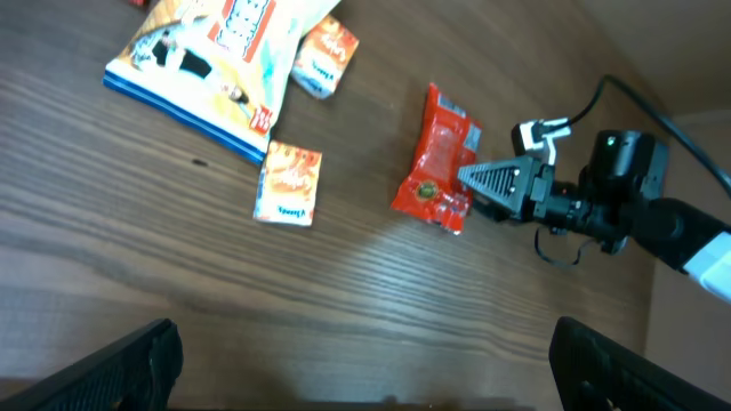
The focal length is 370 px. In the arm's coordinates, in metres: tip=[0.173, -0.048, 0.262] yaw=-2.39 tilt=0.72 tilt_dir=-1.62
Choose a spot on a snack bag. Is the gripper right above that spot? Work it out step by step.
Snack bag: at (432, 198)
Going straight down, the gripper lands at: (198, 247)
Gap right in the image ≈ 0.261 m
Gap up in the image ≈ 0.051 m
Image right, in the arm's axes = (cos(yaw), sin(yaw)) = (cos(-2.39), sin(-2.39)) = (-0.731, -0.683)
Image up, in the arm's axes = (-sin(yaw), cos(yaw)) = (0.683, -0.731)
Move = gap right · image right + gap up · image up = 0.261 · (-0.731, -0.683) + 0.051 · (0.683, -0.731) = (-0.156, -0.216) m
Target = tip + move = (0.173, -0.048) + (-0.156, -0.216) = (0.017, -0.264) m
Length of the move = √((-0.156)² + (-0.216)²) = 0.266 m
Lined up (within 0.02 m)? 0.266 ≥ 0.02, so no
